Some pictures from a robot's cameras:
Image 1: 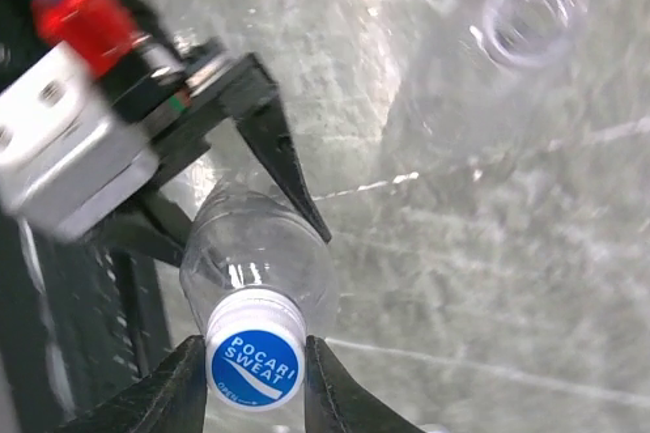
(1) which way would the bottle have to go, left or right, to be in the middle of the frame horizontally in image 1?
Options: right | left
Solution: left
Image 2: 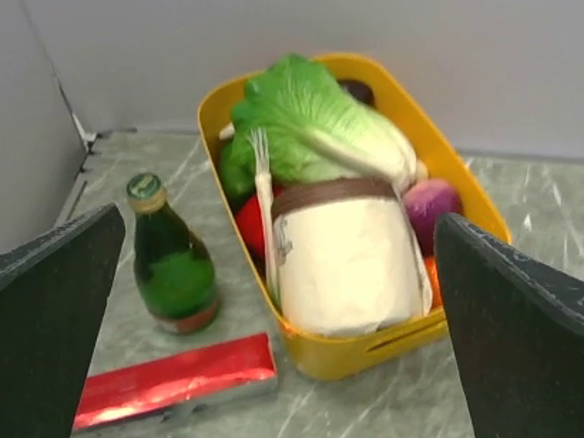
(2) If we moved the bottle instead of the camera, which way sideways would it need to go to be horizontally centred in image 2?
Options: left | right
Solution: right
